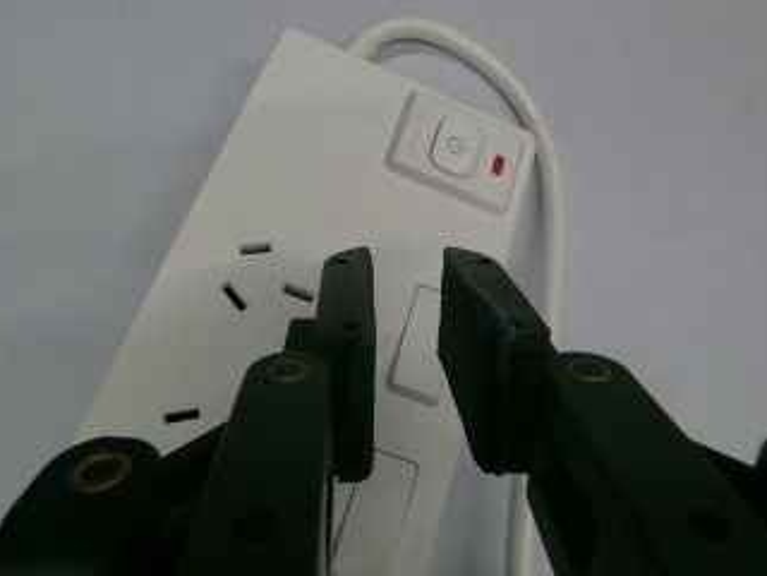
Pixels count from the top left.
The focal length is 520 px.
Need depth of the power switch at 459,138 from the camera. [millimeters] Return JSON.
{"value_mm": 153}
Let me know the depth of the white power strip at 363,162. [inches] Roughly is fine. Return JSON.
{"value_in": 6}
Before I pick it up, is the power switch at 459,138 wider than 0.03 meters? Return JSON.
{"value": false}
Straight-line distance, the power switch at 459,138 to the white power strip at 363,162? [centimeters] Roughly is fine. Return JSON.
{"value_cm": 3}
